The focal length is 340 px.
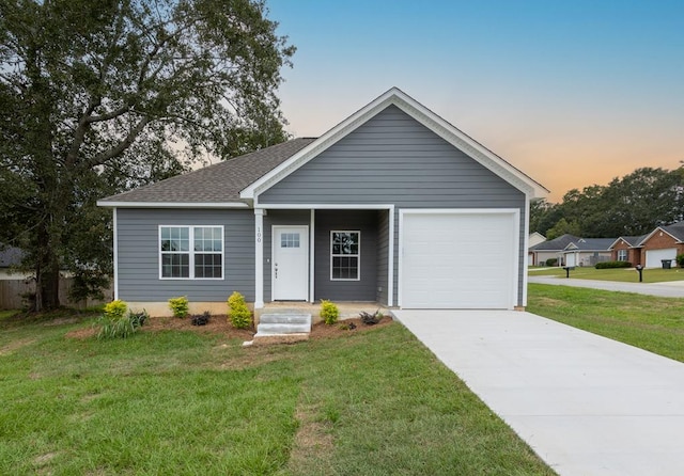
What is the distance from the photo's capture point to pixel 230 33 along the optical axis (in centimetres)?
1355

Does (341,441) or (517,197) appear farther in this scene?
(517,197)

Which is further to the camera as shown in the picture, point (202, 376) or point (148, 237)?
point (148, 237)

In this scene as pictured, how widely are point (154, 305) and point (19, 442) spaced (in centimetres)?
646

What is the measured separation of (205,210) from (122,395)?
586 centimetres

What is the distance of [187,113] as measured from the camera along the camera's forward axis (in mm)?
14961

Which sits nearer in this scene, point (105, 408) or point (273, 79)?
point (105, 408)

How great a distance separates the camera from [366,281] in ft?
32.4

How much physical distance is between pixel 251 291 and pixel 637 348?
8.19m

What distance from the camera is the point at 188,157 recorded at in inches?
624

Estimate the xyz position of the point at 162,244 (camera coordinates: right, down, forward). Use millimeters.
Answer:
(-4898, 190, 9266)

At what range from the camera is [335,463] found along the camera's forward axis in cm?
250

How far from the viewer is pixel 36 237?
495 inches

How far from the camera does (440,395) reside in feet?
11.4

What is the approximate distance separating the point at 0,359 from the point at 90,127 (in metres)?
10.4

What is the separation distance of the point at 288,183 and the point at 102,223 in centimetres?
716

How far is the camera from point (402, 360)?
185 inches

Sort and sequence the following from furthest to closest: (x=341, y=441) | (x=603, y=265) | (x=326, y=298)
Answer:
(x=603, y=265)
(x=326, y=298)
(x=341, y=441)

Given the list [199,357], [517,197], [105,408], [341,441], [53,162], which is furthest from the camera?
[53,162]

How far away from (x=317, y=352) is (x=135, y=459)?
3.44 meters

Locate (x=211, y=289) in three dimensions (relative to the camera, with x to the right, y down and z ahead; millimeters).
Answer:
(-3588, 1421, 9281)

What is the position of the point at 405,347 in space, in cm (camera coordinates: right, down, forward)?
(99, 171, 527)

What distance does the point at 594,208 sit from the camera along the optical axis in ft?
215
